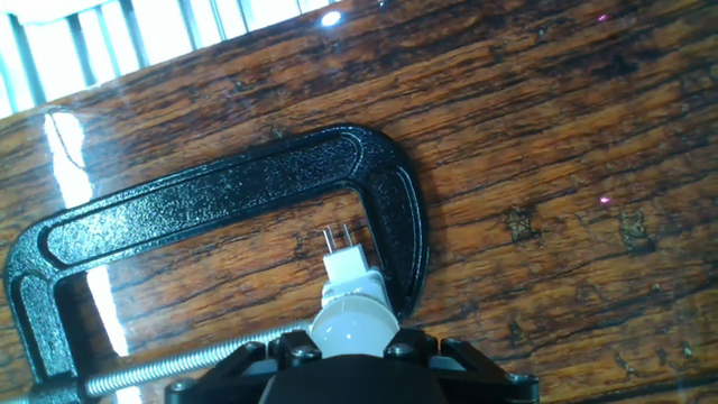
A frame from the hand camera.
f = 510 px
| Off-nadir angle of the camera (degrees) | 4° |
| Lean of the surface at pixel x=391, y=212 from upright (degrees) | 88° |
